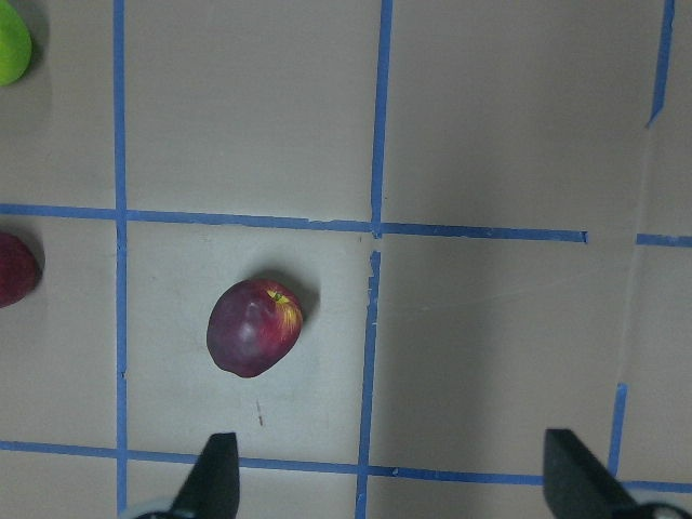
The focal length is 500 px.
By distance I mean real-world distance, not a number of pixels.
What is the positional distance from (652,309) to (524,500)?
0.220m

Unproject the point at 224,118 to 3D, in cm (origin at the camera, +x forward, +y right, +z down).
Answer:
(45.8, -11.4, -13.1)

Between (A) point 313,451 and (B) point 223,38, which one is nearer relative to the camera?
(B) point 223,38

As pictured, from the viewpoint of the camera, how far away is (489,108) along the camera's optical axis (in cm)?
44.7

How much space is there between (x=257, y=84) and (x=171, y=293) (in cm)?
21.1

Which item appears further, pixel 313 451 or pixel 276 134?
pixel 313 451

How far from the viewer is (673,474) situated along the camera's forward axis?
1.581 feet

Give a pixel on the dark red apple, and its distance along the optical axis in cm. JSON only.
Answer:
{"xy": [252, 325], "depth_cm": 41.2}

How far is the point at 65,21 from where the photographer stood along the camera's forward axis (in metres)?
0.453

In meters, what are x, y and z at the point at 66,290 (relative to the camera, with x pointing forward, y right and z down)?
(0.483, -0.272, 0.028)

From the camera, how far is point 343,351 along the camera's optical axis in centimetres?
48.1

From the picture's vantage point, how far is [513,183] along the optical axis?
454 mm

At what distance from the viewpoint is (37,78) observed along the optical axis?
46.0cm

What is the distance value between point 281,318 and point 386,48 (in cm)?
25.5

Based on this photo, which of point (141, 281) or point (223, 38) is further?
point (141, 281)

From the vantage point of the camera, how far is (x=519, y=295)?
46.6 centimetres

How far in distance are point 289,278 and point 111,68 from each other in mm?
250

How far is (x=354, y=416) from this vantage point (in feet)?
1.600
